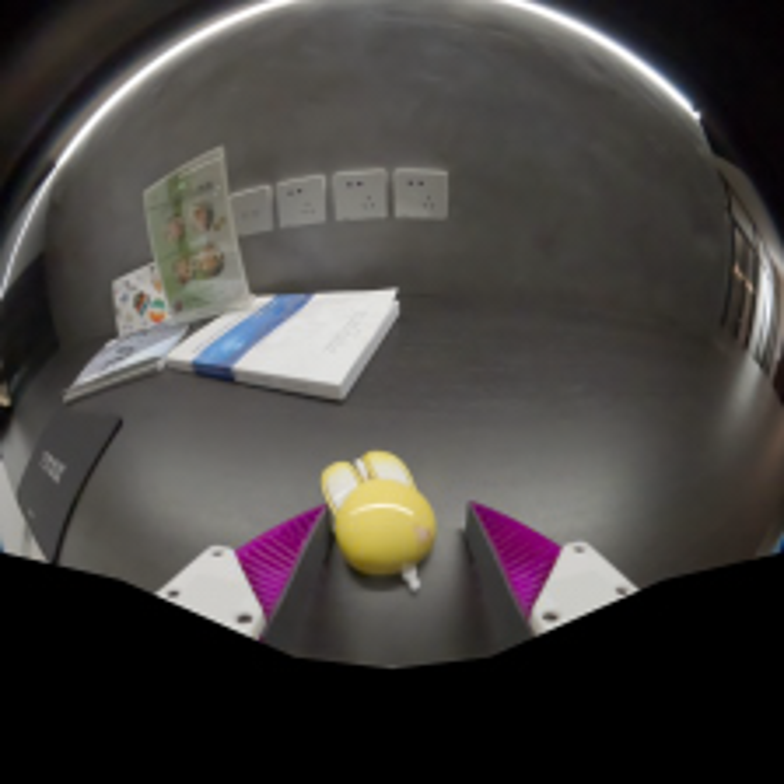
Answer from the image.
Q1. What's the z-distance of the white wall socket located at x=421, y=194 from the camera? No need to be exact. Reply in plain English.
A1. 431 millimetres, roughly.

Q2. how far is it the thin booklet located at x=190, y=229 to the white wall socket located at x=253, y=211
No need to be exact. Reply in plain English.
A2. roughly 123 millimetres

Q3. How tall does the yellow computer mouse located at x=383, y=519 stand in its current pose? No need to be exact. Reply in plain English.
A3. I'd say 50 millimetres.

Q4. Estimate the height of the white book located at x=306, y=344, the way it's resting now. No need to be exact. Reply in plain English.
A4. I'd say 34 millimetres.

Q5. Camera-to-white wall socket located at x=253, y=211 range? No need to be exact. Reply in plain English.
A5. Its depth is about 445 millimetres.

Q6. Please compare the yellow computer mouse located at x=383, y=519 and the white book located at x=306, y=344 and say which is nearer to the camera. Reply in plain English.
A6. That would be the yellow computer mouse.

